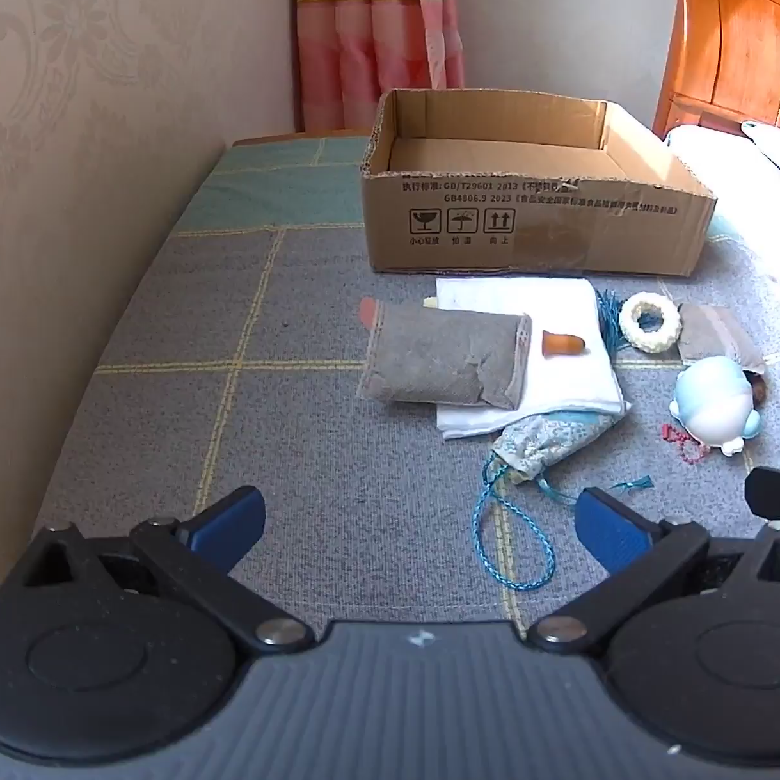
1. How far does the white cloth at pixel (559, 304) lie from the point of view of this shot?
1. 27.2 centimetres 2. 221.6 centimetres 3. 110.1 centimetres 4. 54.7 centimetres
1. 27.2 centimetres
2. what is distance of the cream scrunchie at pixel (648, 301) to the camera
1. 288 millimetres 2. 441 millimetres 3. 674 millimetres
1. 288 millimetres
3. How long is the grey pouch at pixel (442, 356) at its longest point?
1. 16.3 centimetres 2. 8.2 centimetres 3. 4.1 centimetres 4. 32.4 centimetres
2. 8.2 centimetres
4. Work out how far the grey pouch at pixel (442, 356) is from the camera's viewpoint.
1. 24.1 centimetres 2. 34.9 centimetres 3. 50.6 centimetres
1. 24.1 centimetres
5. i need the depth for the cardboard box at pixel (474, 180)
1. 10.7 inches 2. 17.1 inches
1. 10.7 inches
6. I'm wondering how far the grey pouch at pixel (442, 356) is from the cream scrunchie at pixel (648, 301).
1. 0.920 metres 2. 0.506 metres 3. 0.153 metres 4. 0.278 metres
3. 0.153 metres
